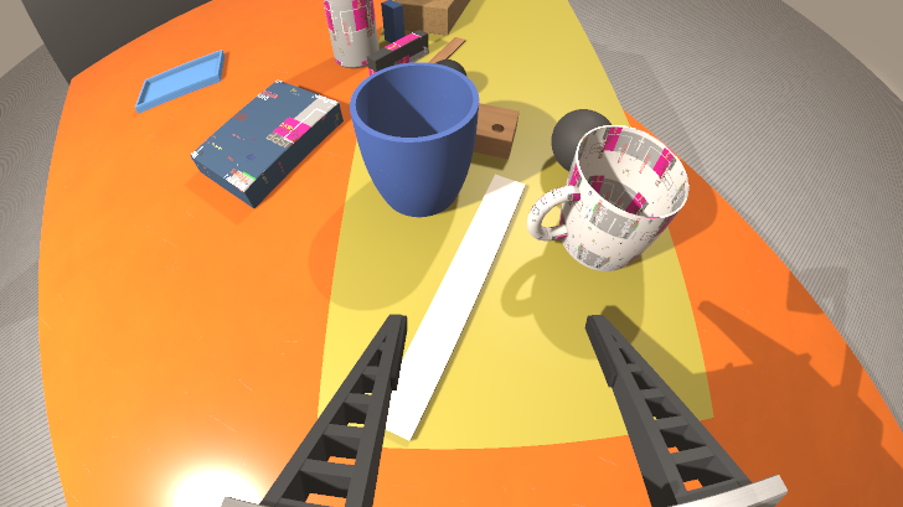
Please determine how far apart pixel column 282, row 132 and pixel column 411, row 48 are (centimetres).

17.4cm

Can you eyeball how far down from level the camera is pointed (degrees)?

60°

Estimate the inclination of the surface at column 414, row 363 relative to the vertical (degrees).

90°

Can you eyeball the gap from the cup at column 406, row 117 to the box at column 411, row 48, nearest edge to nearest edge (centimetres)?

11.4cm

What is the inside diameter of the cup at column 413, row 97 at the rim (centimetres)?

7.7cm

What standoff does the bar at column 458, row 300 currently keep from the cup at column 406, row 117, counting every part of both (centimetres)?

1.9cm

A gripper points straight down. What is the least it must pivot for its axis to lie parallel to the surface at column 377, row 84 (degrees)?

1°

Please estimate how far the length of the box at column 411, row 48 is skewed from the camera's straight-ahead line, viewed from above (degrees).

42°

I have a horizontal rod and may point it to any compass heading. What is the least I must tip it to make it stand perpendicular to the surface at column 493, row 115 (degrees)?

90°

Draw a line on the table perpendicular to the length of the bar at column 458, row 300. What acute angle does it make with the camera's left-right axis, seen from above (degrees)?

23°

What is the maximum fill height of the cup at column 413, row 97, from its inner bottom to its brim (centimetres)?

8.7cm

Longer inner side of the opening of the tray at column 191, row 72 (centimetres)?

11.9cm

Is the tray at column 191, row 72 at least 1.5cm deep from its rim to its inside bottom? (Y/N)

N

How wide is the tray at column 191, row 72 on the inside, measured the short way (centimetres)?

6.1cm

